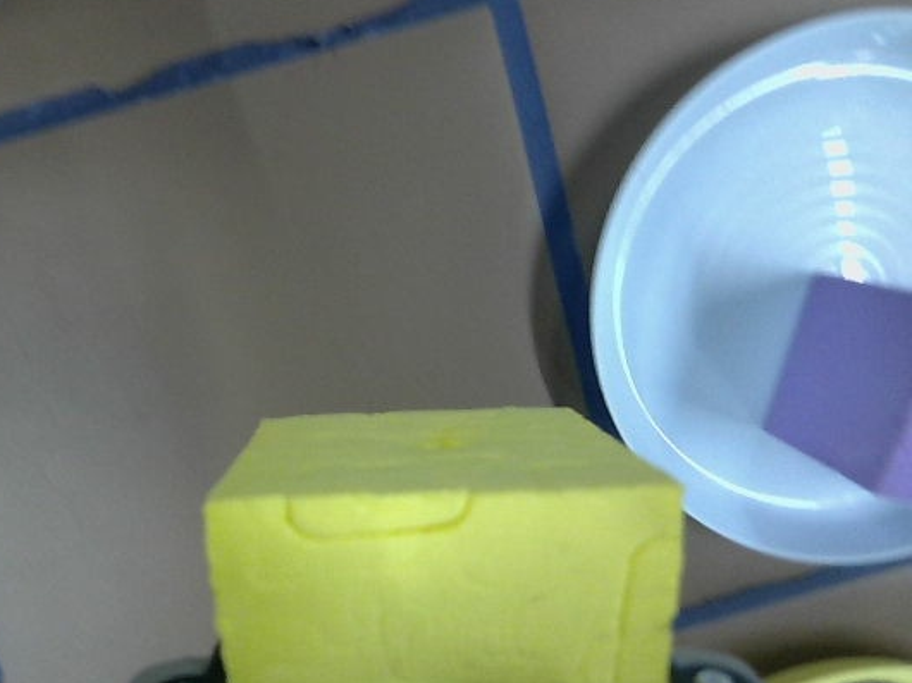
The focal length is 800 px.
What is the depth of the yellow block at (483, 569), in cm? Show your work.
True size: about 6.1 cm
Edges: (209, 569), (682, 569)
Apparent size = 682 - 209 = 473 px
Depth = focal length * true size / apparent size = 800 * 6.1 / 473 = 10.3 cm
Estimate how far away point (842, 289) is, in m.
0.27
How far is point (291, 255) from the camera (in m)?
0.28
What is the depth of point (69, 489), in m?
0.29
